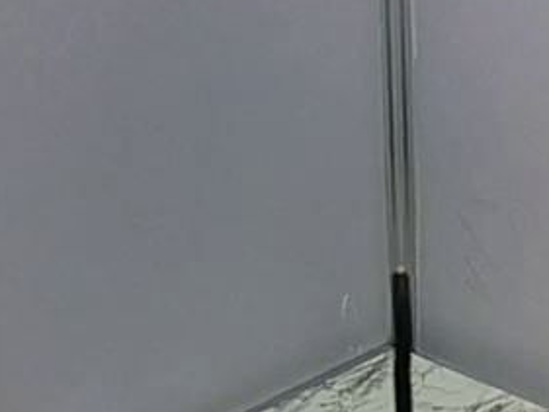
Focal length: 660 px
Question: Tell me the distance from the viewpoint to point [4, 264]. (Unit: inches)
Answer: Point [4, 264] sits about 26.4in away.

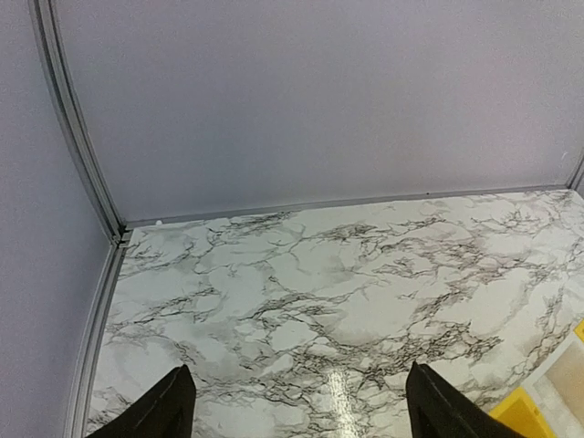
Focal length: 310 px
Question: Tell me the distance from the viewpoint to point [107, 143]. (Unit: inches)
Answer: Point [107, 143] sits about 17.3in away.

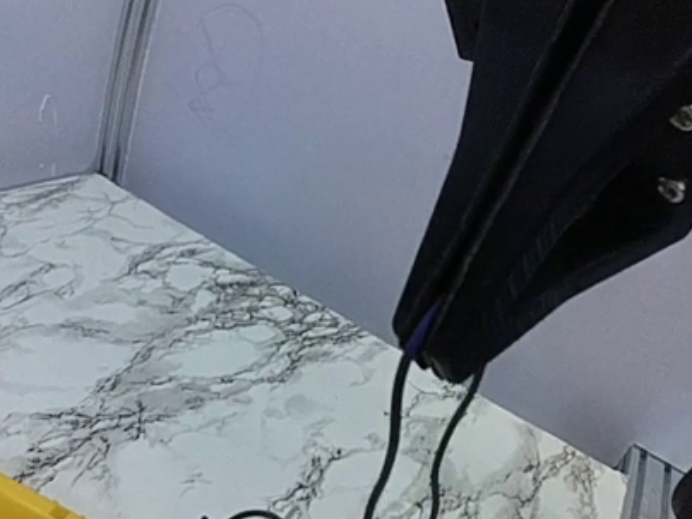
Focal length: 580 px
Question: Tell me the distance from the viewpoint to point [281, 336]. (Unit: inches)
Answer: Point [281, 336] sits about 19.5in away.

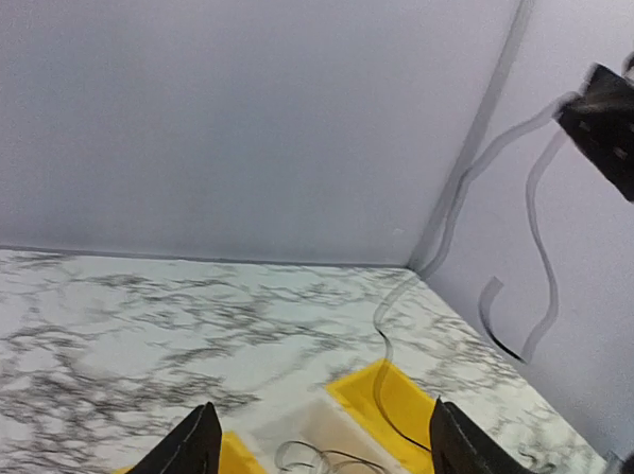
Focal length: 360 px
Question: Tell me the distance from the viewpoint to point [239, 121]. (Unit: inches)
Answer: Point [239, 121] sits about 23.2in away.

